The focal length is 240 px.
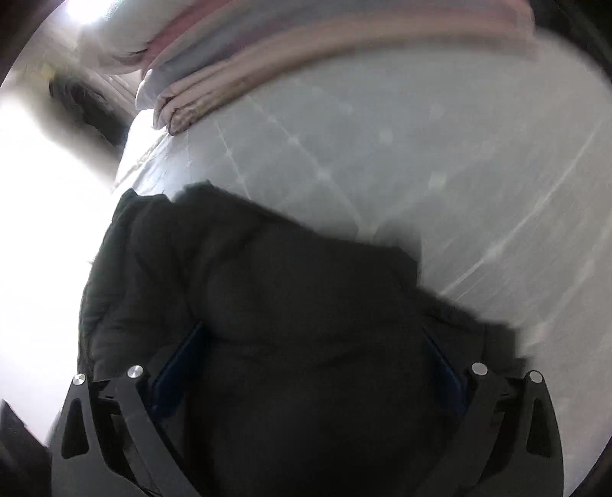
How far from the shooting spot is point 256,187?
0.774 feet

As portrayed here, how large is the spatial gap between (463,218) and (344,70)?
12.38 inches

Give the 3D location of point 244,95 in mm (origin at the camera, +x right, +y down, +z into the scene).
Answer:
(-122, -312, 367)

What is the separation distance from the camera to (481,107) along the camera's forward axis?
175mm

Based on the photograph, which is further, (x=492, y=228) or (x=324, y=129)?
(x=324, y=129)

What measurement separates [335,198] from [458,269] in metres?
0.11

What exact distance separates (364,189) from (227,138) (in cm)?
24.7

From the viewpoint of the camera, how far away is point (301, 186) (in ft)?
0.70

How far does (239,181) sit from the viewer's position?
253 mm

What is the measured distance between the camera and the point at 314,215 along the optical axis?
0.19 metres

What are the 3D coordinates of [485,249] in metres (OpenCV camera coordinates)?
(0.125, -0.004, 0.130)

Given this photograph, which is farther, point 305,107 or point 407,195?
point 305,107

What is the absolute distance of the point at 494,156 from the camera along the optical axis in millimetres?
150

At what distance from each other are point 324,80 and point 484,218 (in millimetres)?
310

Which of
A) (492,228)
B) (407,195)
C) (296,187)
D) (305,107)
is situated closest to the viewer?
(492,228)

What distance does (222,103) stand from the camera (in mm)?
368

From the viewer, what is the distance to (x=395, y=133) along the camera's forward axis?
0.655ft

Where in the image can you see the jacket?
(268, 298)
